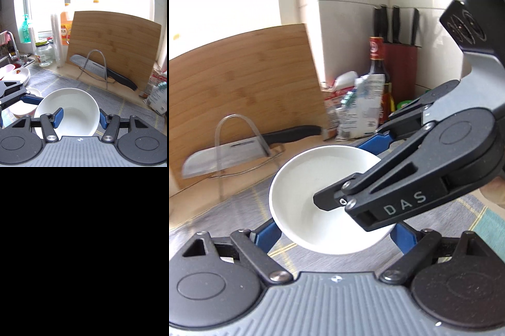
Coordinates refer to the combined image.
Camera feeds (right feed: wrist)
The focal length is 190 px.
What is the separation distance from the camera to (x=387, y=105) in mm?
460

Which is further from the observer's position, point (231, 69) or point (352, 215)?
point (231, 69)

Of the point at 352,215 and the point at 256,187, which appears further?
the point at 256,187

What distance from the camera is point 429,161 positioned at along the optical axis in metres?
0.075

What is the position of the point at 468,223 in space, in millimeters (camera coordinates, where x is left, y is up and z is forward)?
(-220, -91, 257)

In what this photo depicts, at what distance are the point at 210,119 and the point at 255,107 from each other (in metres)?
0.091

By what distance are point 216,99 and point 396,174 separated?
34.8 centimetres

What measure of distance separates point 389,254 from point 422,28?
1.846 ft

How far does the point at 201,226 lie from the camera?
283 millimetres

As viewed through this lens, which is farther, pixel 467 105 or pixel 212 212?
pixel 212 212

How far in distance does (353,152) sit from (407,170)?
106 millimetres

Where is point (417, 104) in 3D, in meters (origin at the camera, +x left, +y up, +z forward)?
(-0.073, 0.058, 0.158)

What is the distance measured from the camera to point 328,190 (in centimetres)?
14.4

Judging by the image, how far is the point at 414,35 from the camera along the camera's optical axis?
395 mm

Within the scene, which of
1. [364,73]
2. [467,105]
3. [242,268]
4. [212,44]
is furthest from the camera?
[364,73]

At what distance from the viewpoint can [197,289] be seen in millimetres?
39

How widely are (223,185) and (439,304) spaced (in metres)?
0.431

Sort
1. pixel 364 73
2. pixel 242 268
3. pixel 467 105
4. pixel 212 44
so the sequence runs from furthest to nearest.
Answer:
pixel 364 73, pixel 212 44, pixel 467 105, pixel 242 268

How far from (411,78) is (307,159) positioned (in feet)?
1.457

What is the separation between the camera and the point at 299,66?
35.7 centimetres

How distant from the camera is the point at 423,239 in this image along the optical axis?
0.087m

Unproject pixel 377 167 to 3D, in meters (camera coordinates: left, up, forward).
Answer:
(-0.022, 0.000, 0.104)

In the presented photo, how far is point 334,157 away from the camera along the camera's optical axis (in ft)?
0.637
